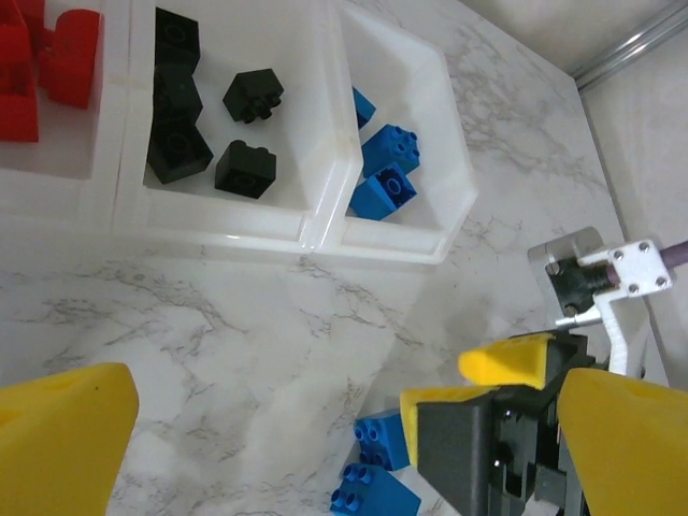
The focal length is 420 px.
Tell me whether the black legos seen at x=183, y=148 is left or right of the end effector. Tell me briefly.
Left, judging by the image.
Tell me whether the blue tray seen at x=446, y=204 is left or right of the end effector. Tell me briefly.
Right, judging by the image.
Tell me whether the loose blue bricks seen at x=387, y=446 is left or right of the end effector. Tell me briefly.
Right, judging by the image.
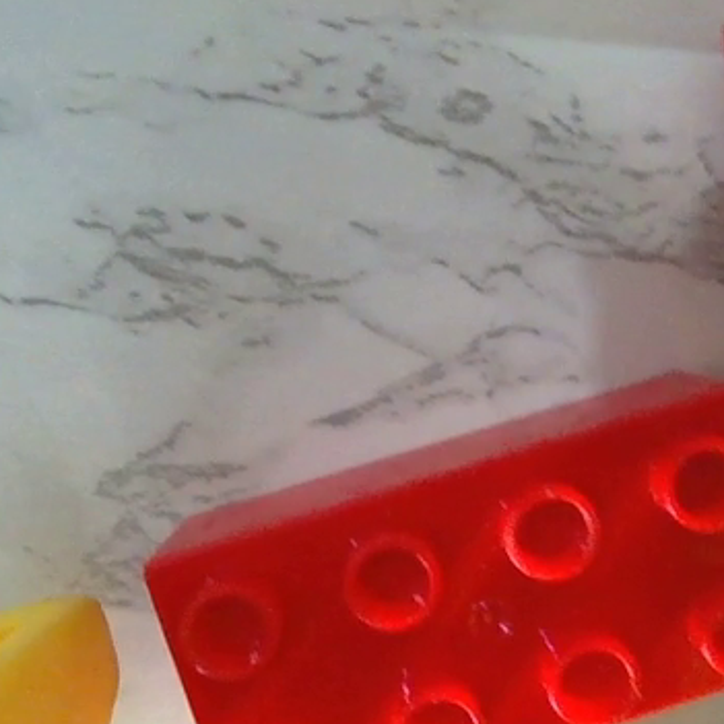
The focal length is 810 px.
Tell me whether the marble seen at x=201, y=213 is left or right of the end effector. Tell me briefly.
Left, judging by the image.
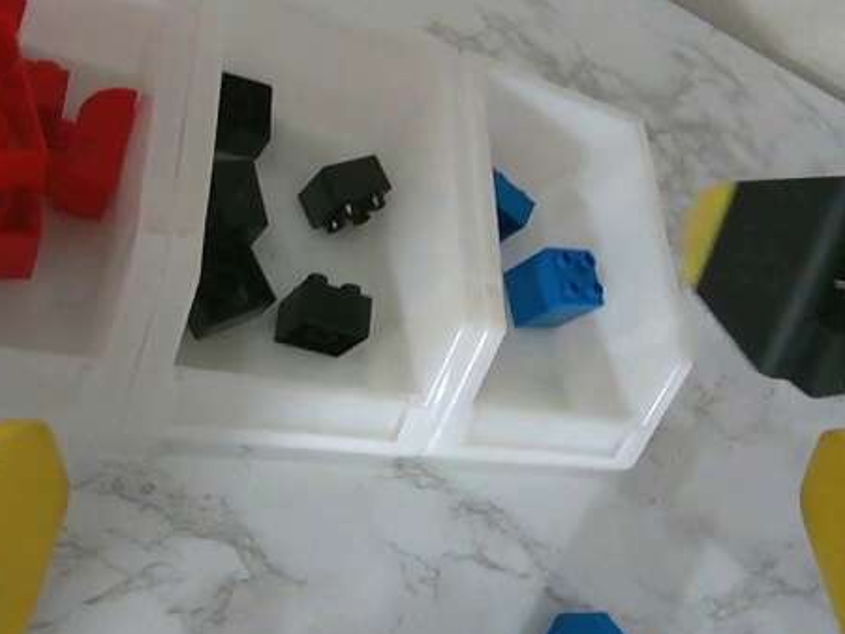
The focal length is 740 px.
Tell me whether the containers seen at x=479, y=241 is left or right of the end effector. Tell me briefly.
Right, judging by the image.
